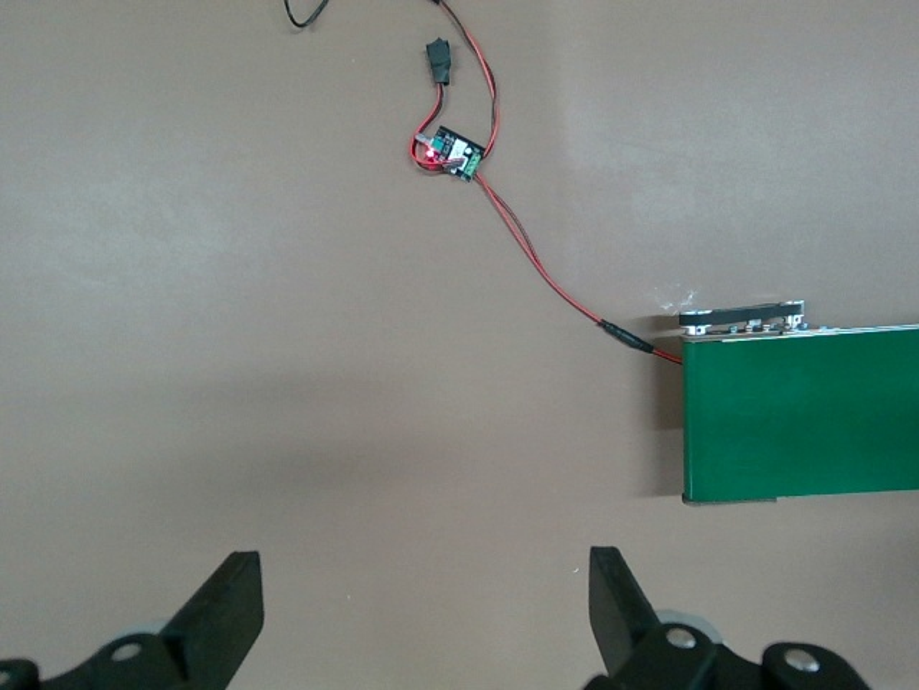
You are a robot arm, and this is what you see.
Can you estimate how wide the small circuit board at pixel (461, 154) actually is? Round it. Write numbers in words. -> three centimetres
Give me a length estimate for the small circuit board at pixel (461, 154). Round it. Write numbers in words. -> five centimetres
distance camera the small circuit board at pixel (461, 154)
Round it. Write numbers in words. -> fifty-three centimetres
